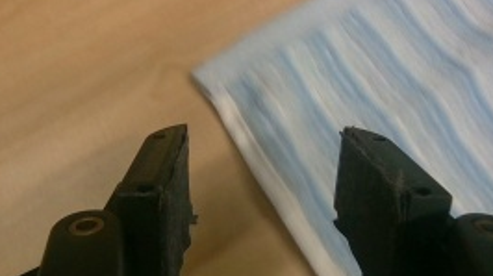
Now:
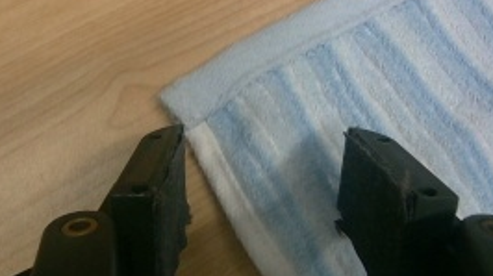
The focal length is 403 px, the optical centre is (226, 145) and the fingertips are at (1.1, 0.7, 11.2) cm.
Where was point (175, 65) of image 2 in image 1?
[203, 50]
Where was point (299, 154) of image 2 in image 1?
[301, 117]
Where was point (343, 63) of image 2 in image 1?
[333, 45]
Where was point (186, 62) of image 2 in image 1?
[211, 46]
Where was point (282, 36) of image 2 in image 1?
[284, 23]
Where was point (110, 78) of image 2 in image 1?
[153, 61]
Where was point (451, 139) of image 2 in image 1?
[419, 101]
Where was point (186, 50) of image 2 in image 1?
[210, 37]
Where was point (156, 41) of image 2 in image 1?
[187, 31]
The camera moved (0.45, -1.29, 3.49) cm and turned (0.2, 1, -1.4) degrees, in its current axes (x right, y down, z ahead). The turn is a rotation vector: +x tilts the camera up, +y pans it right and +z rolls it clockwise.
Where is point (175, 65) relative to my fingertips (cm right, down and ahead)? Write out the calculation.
In image 1: (203, 50)
Lens distortion: small
With the camera's turn undone = (203, 50) rotated by (-0.2, -1, 1.4) degrees = (198, 51)
Shift in x = 198 - 175 = 23 px
Pixels from centre = 198 - 226 = -28 px
Depth = (focal length * move right - pixels from centre * move ahead) / shift = (403 * 0.45 - (-28) * 3.49) / 23 = (181.35 - (-97.72)) / 23 = 279.07 / 23 = 12.1 cm
Right of the camera = (x - centre x) * depth / focal length = (175 - 226) * 12.1 / 403 = -1.5 cm
Down from the camera = (y - centre y) * depth / focal length = (65 - 145) * 12.1 / 403 = -2.4 cm
Offset = (right, down, depth) - fingertips = (-1.5, -2.4, 12.1) - (1.1, 0.7, 11.2) = (-2.6, -3.1, 0.9) cm
Would closing now pinch that exact spot? no
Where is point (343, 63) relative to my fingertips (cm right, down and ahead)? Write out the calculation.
In image 1: (333, 45)
Lens distortion: small
With the camera's turn undone = (333, 45) rotated by (-0.2, -1, 1.4) degrees = (328, 49)
Shift in x = 328 - 343 = -15 px
Pixels from centre = 328 - 226 = 102 px
Depth = (focal length * move right - pixels from centre * move ahead) / shift = (403 * 0.45 - 102 * 3.49) / (-15) = (181.35 - 355.98) / (-15) = -174.63 / (-15) = 11.6 cm
Right of the camera = (x - centre x) * depth / focal length = (343 - 226) * 11.6 / 403 = 3.4 cm
Down from the camera = (y - centre y) * depth / focal length = (63 - 145) * 11.6 / 403 = -2.4 cm
Offset = (right, down, depth) - fingertips = (3.4, -2.4, 11.6) - (1.1, 0.7, 11.2) = (2.3, -3.1, 0.4) cm
Would closing now pinch that exact spot? no
